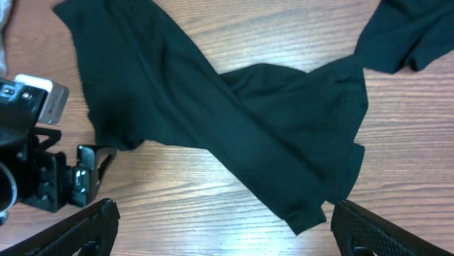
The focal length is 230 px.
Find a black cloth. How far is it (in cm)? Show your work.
Pixel: (273, 116)
Edge pixels: (81, 78), (362, 155)
Size in the image = sqrt((362 - 81)**2 + (155 - 78)**2) = 291 px
Physical size ~ 50.6 cm
Depth = focal length * physical size / size in the image = 230 * 50.6 / 291 = 40.0 cm
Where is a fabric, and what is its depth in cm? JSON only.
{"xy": [407, 35], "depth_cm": 34.2}
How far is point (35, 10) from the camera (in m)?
0.452
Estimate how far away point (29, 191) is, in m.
0.224
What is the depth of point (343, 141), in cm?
35.8
